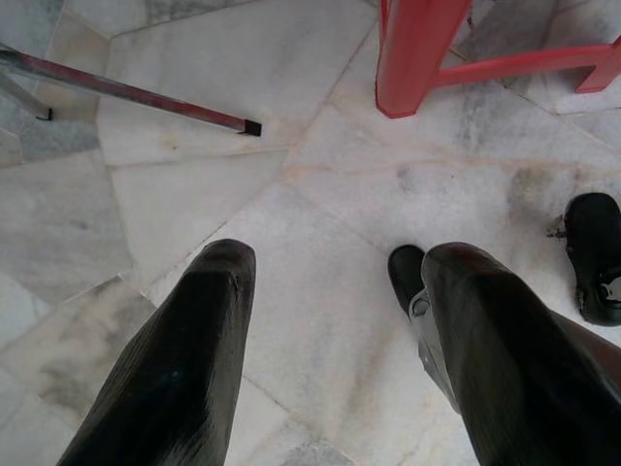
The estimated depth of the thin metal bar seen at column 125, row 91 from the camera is 48 centimeters.
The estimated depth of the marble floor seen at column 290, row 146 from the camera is 66 centimeters.
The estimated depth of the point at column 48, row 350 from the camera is 76 centimeters.
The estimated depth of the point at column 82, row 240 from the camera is 73 centimeters.
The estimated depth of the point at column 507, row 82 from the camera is 61 centimeters.
